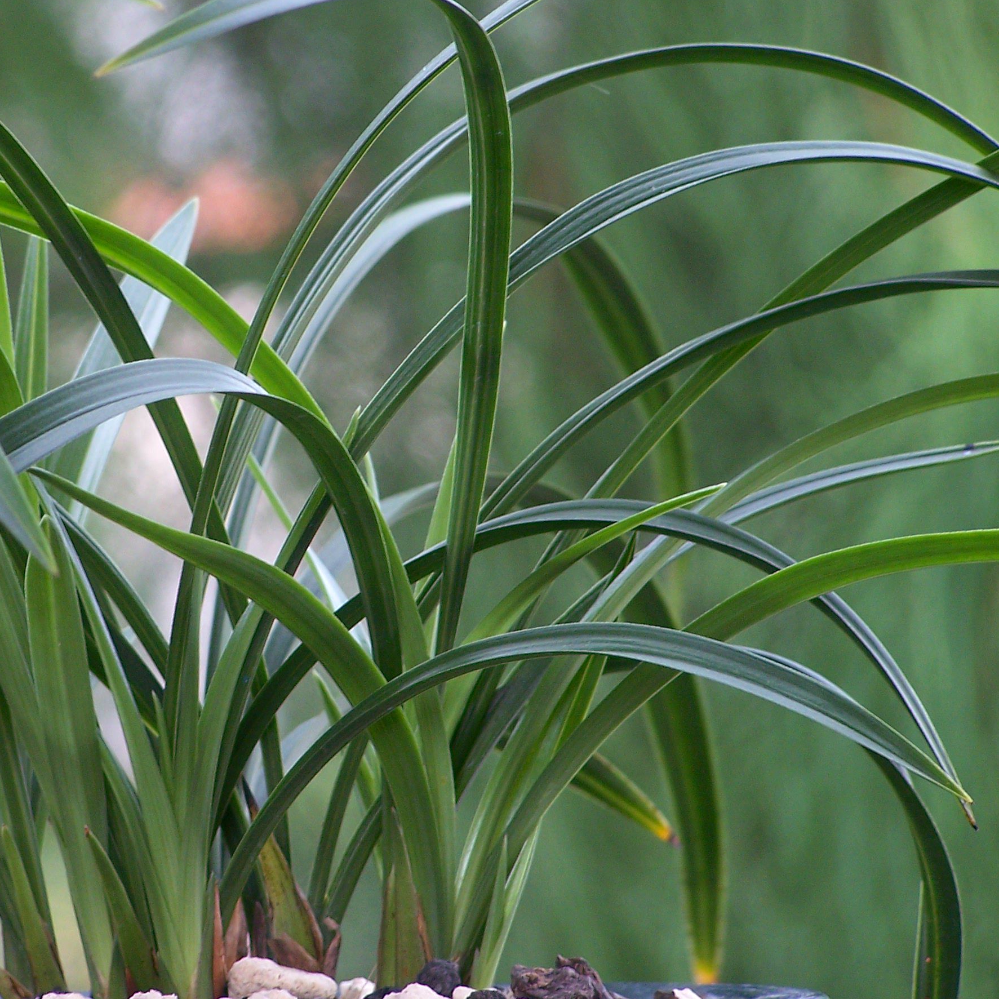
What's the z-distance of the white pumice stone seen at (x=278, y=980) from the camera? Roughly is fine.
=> Looks like 0.30 m.
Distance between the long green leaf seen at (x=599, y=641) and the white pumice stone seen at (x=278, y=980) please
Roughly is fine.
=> Best guess: 0.08 m.
